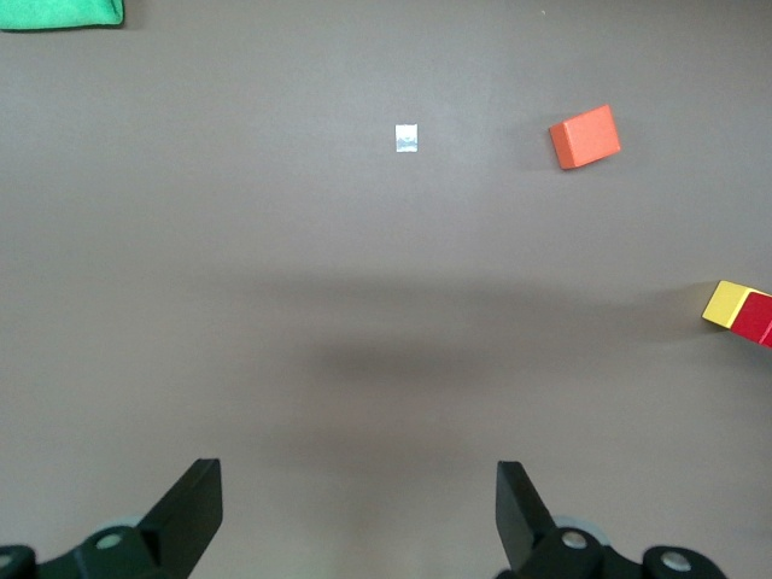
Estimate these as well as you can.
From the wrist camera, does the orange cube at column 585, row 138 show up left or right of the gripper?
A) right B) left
A
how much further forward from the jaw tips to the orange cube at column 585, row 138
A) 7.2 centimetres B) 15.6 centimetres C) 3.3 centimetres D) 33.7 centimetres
D
